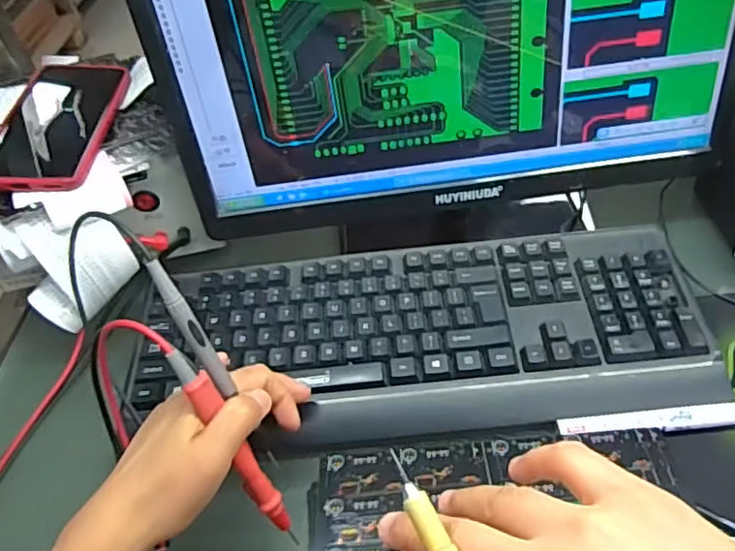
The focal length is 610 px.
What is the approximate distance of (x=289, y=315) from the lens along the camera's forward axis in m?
0.478

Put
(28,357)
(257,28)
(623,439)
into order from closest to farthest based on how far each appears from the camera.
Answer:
(623,439), (257,28), (28,357)

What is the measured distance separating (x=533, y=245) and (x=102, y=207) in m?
0.334

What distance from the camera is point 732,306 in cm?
49.2

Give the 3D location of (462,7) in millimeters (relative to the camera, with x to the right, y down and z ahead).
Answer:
(66, -186, 417)

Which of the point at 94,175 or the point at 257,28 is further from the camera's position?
the point at 94,175

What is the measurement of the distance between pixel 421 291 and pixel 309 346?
0.319 feet

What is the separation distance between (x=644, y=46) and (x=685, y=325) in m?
0.209

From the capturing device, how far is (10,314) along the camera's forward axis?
55.2 cm

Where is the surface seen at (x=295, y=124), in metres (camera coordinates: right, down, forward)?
(-0.053, -0.114, 0.460)

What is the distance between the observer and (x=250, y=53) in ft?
1.409

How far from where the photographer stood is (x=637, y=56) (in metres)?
0.442

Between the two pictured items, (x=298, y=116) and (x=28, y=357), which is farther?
(x=28, y=357)

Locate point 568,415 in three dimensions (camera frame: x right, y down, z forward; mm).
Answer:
(141, 98, 421)

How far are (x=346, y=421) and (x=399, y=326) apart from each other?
0.080 m

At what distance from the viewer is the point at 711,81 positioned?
464mm

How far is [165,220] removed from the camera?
550 mm

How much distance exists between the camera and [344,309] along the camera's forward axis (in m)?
0.476

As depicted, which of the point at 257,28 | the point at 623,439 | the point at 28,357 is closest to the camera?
the point at 623,439

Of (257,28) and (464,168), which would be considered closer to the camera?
(257,28)

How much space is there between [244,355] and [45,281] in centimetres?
16.2

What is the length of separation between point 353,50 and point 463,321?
0.214 metres

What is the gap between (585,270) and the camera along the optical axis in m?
0.478
